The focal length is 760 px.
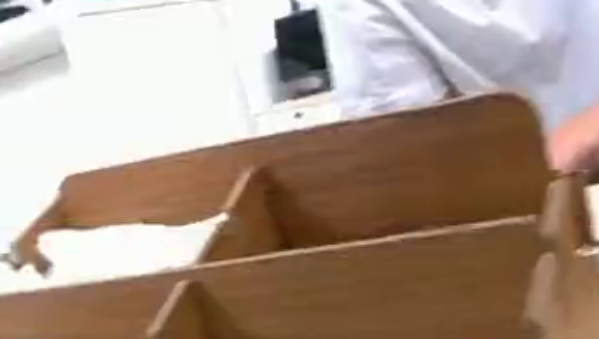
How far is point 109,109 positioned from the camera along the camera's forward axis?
616mm

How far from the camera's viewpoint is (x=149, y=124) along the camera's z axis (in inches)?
25.76

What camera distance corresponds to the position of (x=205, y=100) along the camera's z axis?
725mm

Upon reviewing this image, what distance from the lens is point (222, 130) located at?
0.740m

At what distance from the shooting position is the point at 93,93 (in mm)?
603

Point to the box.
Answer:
[336, 276]
